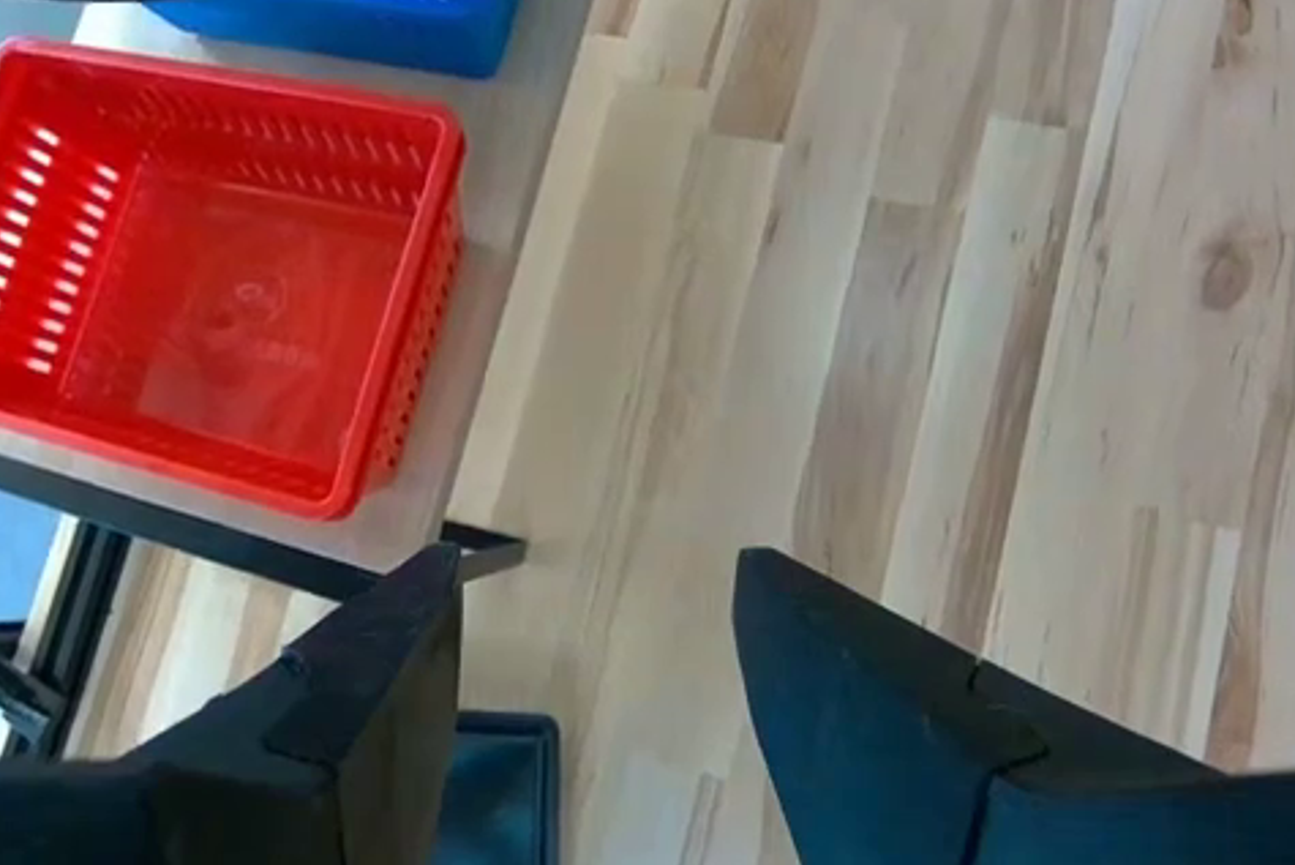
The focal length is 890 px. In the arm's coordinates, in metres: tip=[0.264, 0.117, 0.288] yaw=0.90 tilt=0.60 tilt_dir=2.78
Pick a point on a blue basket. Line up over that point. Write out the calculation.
Blue basket: pixel (385, 1)
Going straight down, the gripper lands at: (700, 618)
Error right in the picture ≈ -0.085 m
Error up in the picture ≈ 0.192 m
Picture right, in the arm's axes = (cos(yaw), sin(yaw)) = (cos(0.90), sin(0.90)) = (0.622, 0.783)
Picture up, in the arm's axes = (-sin(yaw), cos(yaw)) = (-0.783, 0.622)
Move = error right · picture right + error up · picture up = -0.085 · (0.622, 0.783) + 0.192 · (-0.783, 0.622) = (-0.203, 0.053) m
New position = tip + move = (0.264, 0.117) + (-0.203, 0.053) = (0.061, 0.170) m
Distance to move = √((-0.203)² + 0.053²) = 0.210 m
Lined up already (within 0.02 m)? 0.210 ≥ 0.02, so no
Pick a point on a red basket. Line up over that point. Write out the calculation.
Red basket: pixel (181, 290)
Going straight down, the gripper lands at: (700, 618)
Error right in the picture ≈ -0.169 m
Error up in the picture ≈ 0.111 m
Picture right, in the arm's axes = (cos(yaw), sin(yaw)) = (cos(0.90), sin(0.90)) = (0.622, 0.783)
Picture up, in the arm's axes = (-sin(yaw), cos(yaw)) = (-0.783, 0.622)
Move = error right · picture right + error up · picture up = -0.169 · (0.622, 0.783) + 0.111 · (-0.783, 0.622) = (-0.192, -0.063) m
New position = tip + move = (0.264, 0.117) + (-0.192, -0.063) = (0.072, 0.054) m
Distance to move = √((-0.192)² + (-0.063)²) = 0.202 m
Lined up already (within 0.02 m)? 0.202 ≥ 0.02, so no
